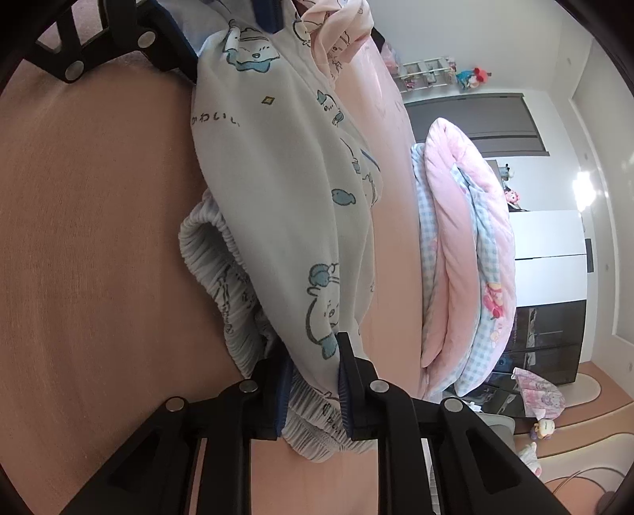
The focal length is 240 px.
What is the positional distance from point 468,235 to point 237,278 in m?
0.732

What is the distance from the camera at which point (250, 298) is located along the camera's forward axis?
0.291 feet

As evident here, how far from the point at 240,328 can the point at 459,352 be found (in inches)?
29.27

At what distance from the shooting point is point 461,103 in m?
1.888

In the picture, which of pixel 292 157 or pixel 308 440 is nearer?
pixel 292 157

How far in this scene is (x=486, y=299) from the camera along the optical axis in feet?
2.170

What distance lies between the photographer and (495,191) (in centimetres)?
60.6

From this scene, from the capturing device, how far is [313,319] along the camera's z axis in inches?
3.33

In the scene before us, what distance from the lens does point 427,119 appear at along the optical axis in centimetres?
208.4

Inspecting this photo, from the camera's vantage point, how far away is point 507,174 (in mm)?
1685

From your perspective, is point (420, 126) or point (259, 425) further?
point (420, 126)

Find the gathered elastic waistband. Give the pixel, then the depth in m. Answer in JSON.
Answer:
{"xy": [222, 269], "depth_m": 0.080}

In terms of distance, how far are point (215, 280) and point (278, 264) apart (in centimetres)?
2.2

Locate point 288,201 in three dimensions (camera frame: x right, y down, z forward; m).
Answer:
(-0.010, -0.025, 0.081)

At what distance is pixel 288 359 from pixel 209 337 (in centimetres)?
3.1

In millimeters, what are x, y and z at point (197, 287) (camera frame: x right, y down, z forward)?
(-41, 4, 76)

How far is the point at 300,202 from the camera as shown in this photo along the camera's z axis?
0.083 m

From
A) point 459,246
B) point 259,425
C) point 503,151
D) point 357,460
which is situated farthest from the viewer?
point 503,151
